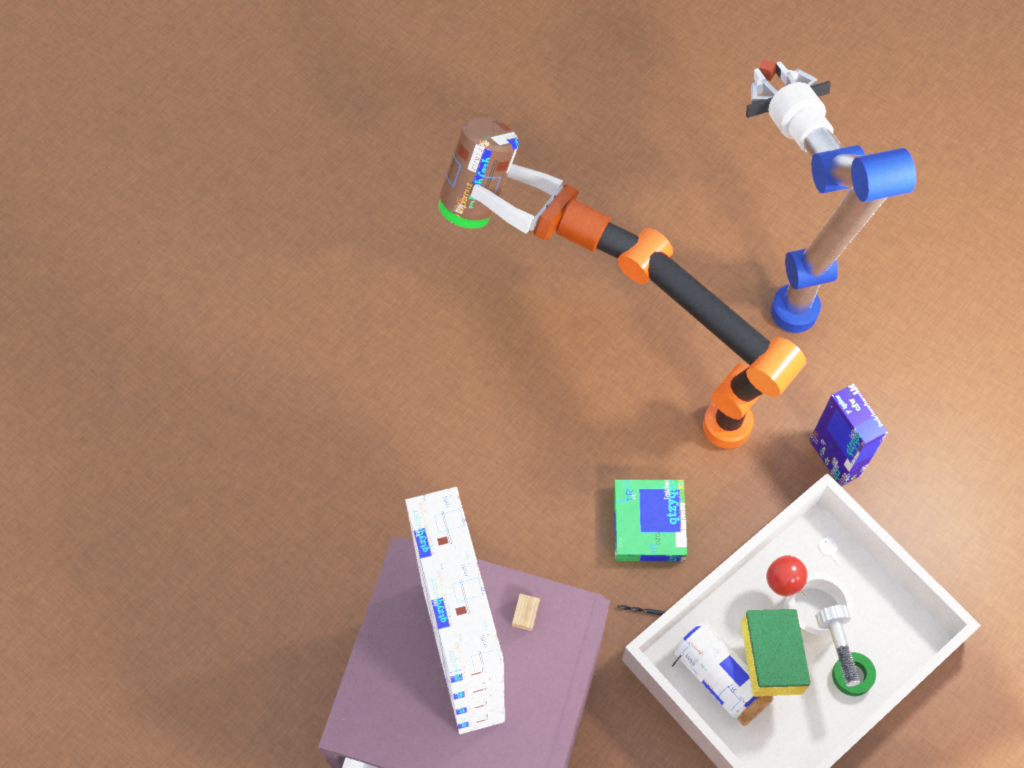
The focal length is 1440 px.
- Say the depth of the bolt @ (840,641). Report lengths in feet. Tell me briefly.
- Looks like 7 feet.
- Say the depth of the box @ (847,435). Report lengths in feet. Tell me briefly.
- Looks like 7 feet.
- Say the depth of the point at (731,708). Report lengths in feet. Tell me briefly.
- Looks like 7 feet.
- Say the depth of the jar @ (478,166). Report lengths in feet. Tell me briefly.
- Looks like 7 feet.
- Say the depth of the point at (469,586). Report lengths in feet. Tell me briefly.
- Looks like 5 feet.
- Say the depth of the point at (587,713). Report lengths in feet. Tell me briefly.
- Looks like 7 feet.
